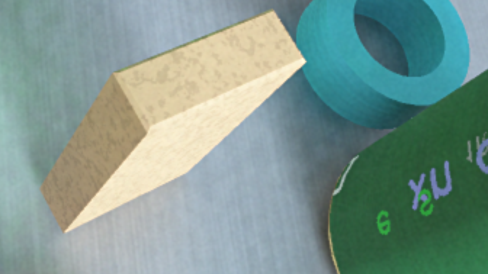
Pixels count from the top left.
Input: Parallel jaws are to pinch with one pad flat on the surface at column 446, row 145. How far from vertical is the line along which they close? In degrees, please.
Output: Roughly 90°.
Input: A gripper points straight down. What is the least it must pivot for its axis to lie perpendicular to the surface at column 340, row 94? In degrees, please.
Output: Roughly 90°.
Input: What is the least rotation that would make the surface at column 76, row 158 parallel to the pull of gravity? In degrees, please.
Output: Roughly 0°.
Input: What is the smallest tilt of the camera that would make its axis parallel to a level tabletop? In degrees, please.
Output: Roughly 57°.
